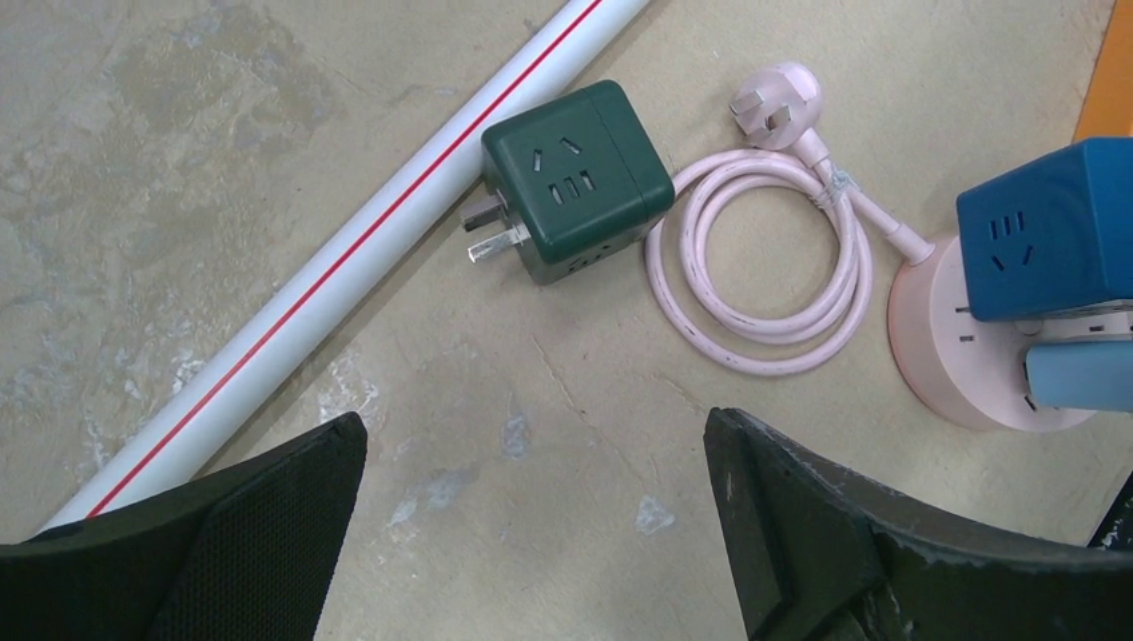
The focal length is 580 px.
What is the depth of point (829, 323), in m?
0.267
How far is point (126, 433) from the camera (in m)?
0.230
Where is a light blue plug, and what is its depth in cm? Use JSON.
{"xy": [1080, 370], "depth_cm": 21.9}
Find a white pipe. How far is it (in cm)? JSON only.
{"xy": [206, 413], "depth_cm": 21.0}
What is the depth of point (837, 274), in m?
0.264
